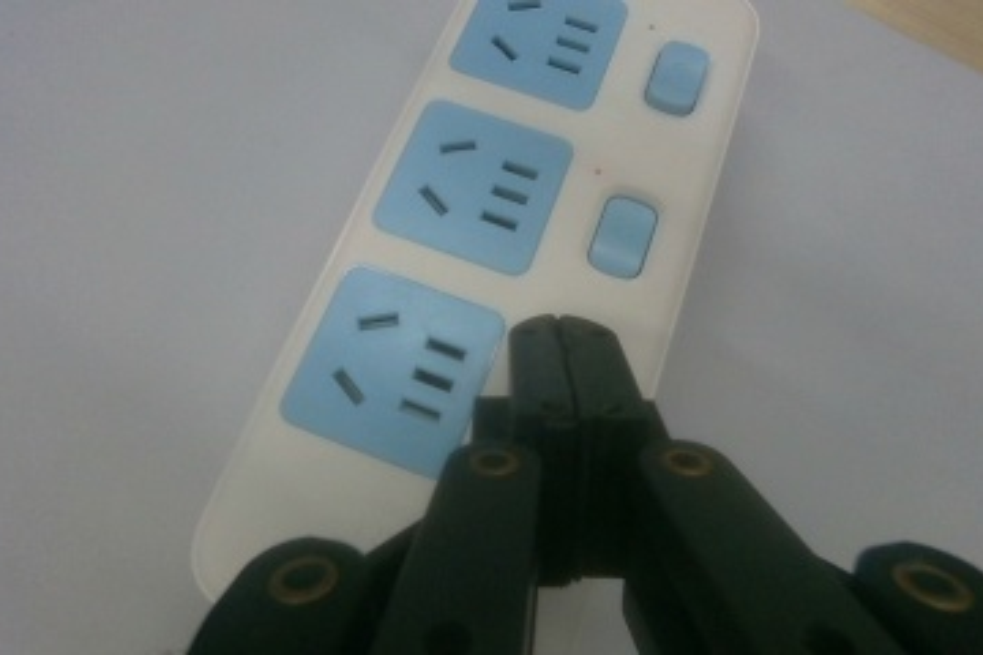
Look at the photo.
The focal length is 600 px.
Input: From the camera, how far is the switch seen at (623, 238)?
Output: 12.4 cm.
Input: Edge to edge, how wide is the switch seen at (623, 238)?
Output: 1.1 cm.
